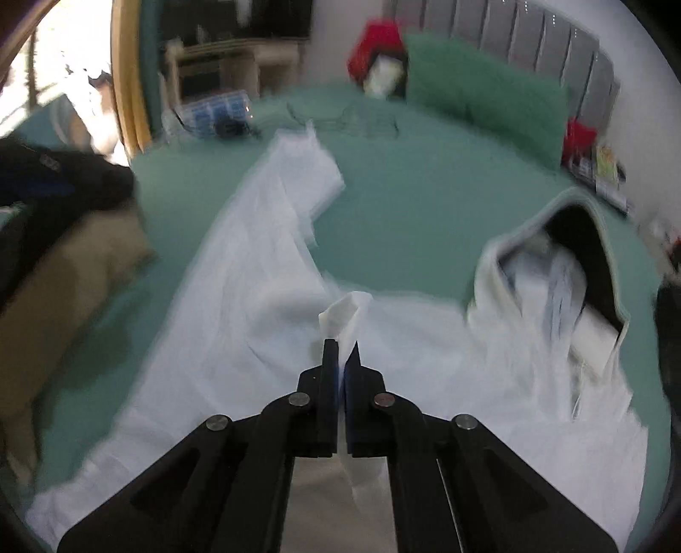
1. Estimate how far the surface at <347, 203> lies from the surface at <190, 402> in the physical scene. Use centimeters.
Approx. 22.5 centimetres
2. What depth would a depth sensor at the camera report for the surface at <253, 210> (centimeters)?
Approx. 23.1 centimetres
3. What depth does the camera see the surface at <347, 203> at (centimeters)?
Approx. 26.2 centimetres
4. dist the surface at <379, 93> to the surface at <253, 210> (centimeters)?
Approx. 84.3 centimetres
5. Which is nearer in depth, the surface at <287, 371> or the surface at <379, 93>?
The surface at <287, 371>
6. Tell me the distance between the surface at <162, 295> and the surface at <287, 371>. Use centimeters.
Approx. 11.9 centimetres
